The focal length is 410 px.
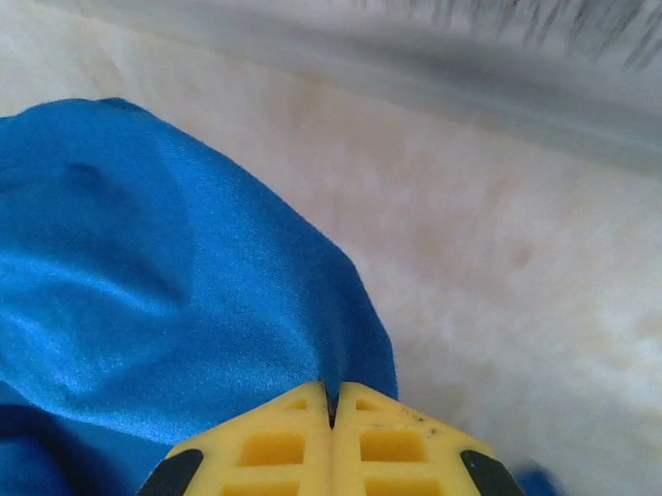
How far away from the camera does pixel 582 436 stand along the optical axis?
0.223 m

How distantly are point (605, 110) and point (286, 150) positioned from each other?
0.709 ft

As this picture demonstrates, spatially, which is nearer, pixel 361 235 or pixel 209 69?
pixel 361 235

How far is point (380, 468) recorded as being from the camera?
59mm

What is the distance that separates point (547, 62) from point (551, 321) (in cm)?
16.8

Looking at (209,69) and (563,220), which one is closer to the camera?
(563,220)

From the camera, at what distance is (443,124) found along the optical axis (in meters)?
0.280

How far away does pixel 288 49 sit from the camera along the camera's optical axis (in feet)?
1.043

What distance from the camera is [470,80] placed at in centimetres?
28.5

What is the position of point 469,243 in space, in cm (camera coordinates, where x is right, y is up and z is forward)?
(8.7, 0.6, 25.8)

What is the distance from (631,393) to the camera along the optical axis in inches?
8.79

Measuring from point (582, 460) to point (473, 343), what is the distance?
0.082 metres

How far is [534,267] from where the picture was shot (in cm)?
24.8

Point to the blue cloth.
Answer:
(155, 279)

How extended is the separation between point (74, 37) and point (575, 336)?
18.20 inches

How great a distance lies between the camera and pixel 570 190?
25.5 centimetres

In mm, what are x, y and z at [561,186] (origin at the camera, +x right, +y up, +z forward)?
(146, 42, 256)

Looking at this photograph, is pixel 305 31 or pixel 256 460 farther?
pixel 305 31
